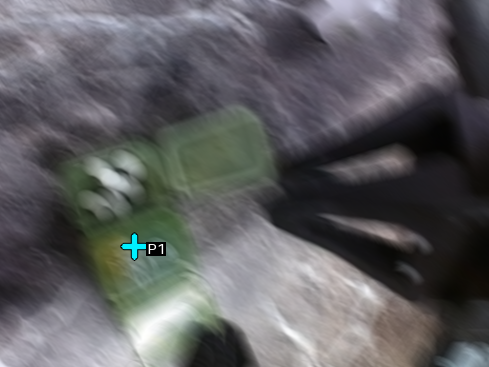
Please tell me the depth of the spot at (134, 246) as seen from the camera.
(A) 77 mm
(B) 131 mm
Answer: B
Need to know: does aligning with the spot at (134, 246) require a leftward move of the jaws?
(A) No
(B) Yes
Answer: B
